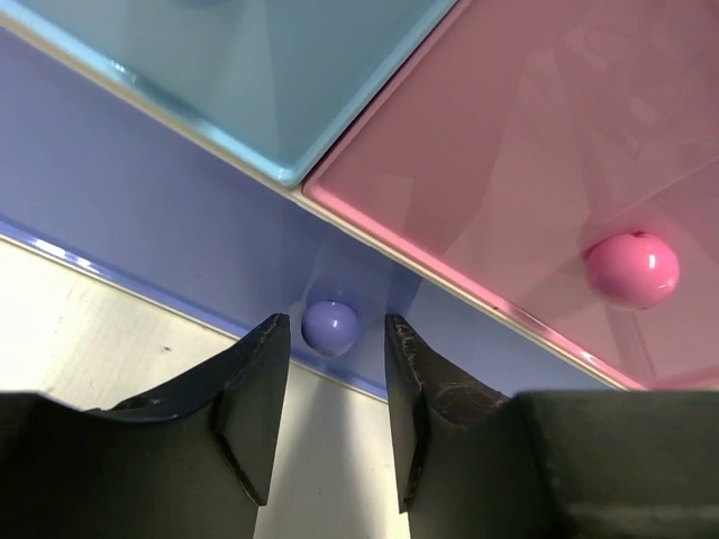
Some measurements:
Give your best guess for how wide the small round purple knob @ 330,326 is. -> 0.7 inches
